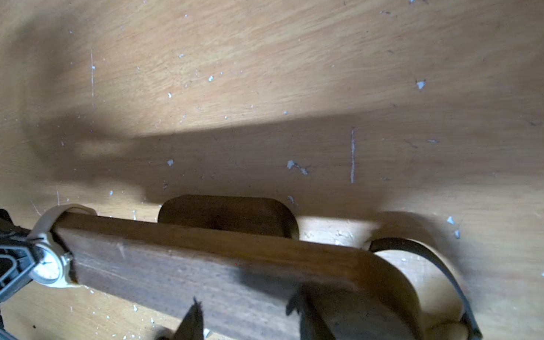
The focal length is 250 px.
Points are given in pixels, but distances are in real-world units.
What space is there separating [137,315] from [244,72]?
0.920ft

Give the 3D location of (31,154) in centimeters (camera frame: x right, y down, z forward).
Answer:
(-35.4, -2.1, 32.6)

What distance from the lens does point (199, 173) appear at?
211mm

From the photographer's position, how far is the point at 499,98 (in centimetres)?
13.5

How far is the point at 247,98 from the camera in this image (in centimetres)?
18.6

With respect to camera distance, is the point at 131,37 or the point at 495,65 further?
the point at 131,37

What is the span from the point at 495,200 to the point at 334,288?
0.360 ft

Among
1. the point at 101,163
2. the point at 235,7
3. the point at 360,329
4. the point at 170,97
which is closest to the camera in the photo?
the point at 360,329

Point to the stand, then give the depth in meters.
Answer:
[230,262], 0.099 meters

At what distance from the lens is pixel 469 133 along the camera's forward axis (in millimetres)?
140

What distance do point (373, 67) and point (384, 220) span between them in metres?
0.085

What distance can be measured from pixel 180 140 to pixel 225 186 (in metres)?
0.059

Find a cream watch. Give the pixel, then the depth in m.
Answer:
(51, 262), 0.152 m

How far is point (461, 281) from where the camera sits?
15.0 cm

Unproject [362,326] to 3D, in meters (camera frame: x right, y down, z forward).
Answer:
(0.030, 0.049, 0.086)

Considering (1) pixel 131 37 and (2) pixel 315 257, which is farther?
(1) pixel 131 37

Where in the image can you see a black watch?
(453, 301)

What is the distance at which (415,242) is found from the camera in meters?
0.153

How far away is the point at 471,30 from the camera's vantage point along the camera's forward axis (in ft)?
0.445

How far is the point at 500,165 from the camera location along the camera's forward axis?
0.138 meters
